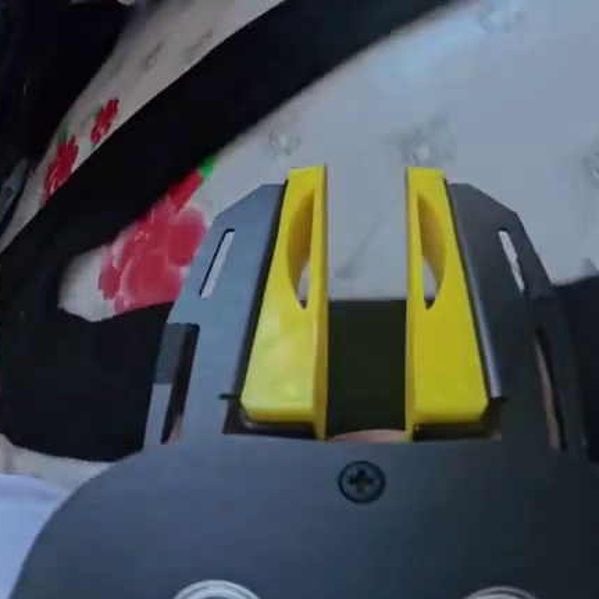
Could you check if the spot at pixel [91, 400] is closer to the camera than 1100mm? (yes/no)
yes

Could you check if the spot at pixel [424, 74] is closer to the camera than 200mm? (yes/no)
no

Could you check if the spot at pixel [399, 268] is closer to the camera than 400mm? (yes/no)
yes

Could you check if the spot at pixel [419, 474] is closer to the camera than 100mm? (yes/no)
yes

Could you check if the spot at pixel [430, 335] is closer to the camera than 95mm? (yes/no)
yes

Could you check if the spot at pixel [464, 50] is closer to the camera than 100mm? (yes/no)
no

